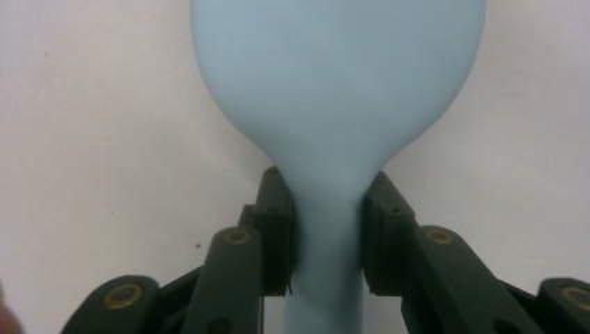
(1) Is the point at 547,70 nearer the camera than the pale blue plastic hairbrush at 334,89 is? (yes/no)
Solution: No
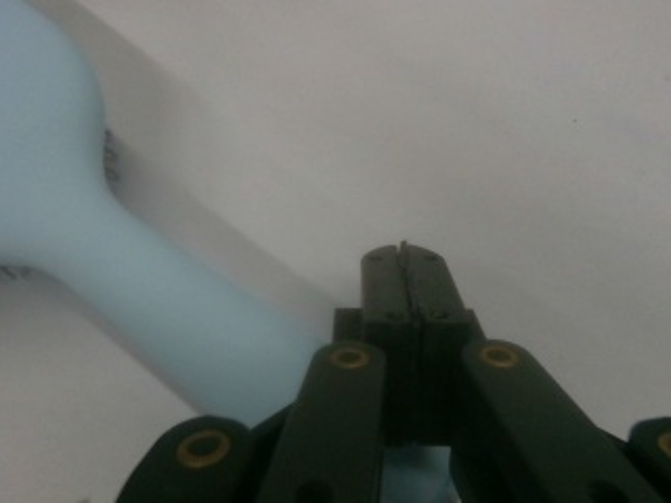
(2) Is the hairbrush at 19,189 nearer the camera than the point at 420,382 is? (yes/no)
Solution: No
